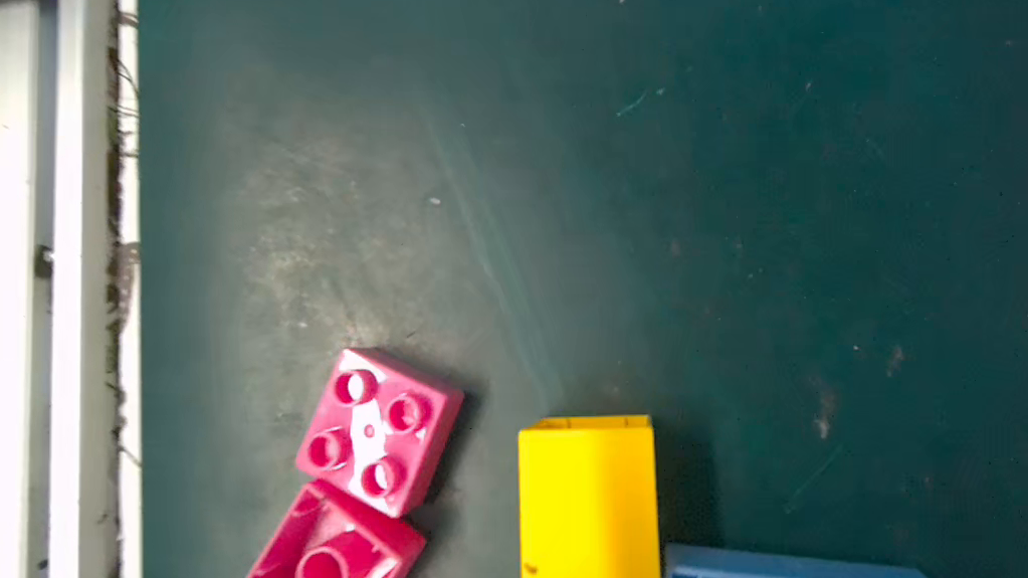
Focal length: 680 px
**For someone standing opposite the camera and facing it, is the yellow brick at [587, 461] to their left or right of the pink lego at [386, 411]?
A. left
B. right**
A

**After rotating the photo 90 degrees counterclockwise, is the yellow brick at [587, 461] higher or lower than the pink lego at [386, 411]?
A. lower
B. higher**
B

